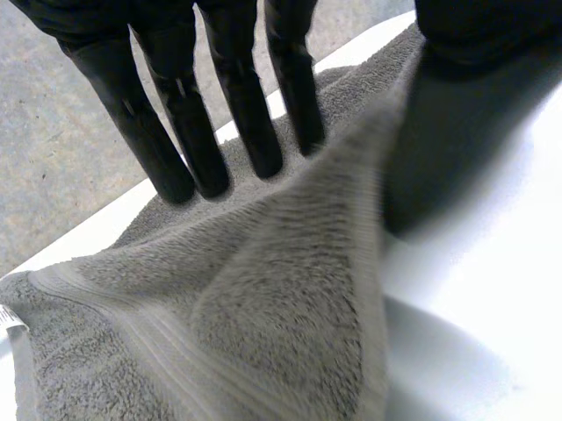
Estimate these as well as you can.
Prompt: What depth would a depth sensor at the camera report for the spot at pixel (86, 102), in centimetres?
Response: about 59.9 cm

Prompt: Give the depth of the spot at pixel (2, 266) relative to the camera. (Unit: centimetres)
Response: about 57.2 cm

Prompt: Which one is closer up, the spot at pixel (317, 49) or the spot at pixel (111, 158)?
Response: the spot at pixel (111, 158)

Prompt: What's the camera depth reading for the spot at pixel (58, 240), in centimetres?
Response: about 59.7 cm

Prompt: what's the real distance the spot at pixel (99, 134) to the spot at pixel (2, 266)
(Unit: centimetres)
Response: about 27.4 cm

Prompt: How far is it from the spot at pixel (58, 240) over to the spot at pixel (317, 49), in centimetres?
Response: about 70.1 cm

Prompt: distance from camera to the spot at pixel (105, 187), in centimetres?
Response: about 63.8 cm

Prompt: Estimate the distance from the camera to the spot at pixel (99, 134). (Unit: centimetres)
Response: about 61.9 cm

